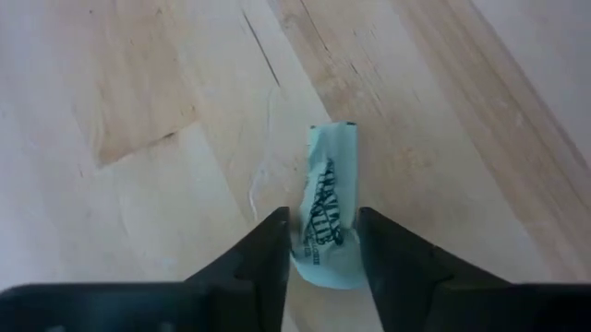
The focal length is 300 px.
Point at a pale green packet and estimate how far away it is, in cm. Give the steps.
Location: (325, 253)
Edges: (321, 126), (329, 287)
Size in the image = √((329 − 321)² + (287 − 126)²) = 161 px
Real size ≈ 5.5 cm
Depth = focal length × real size / size in the image = 300 × 5.5 / 161 = 10.2 cm
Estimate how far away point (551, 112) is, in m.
0.110
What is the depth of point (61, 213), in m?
0.111
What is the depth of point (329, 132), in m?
0.103
